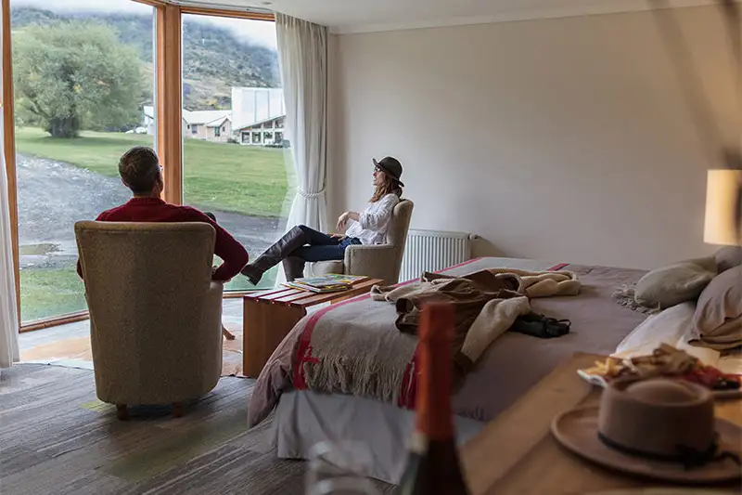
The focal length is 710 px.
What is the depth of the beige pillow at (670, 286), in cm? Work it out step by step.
Edge pixels: (634, 296), (717, 272)
Physical size: about 31.0 cm
Size in pixels = sqrt((717 - 634)^2 + (296 - 272)^2) = 86 px
Depth = focal length * physical size / size in pixels = 710 * 31.0 / 86 = 255.9 cm
